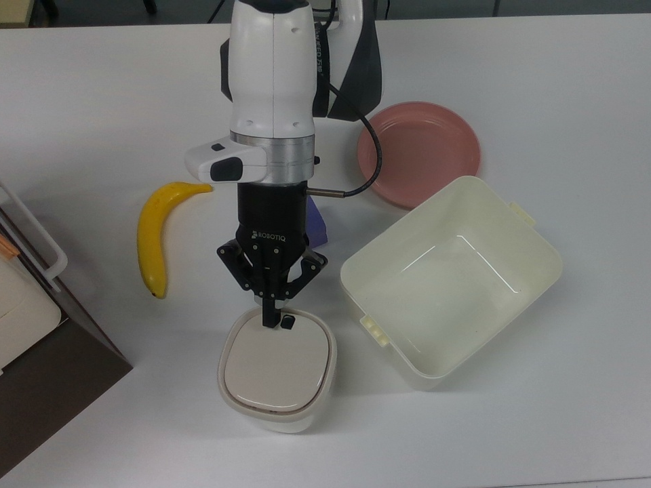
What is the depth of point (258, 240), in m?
0.67
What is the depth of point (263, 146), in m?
0.59
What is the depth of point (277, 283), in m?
0.68
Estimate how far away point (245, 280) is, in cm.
69.0
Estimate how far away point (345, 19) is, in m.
0.68
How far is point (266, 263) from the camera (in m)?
0.68
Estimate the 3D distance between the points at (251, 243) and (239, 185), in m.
0.07
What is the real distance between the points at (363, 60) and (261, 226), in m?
0.21
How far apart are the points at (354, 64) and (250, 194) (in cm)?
18.6
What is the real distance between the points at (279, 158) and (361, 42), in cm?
17.4
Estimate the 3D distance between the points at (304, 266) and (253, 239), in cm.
6.4
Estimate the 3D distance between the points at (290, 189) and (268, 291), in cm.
13.3
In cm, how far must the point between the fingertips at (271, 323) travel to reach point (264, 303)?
3.2
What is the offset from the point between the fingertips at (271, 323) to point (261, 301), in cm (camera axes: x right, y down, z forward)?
-0.9, -2.8, -1.4
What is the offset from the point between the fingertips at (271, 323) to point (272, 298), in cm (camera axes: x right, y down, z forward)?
0.6, -3.2, -2.7
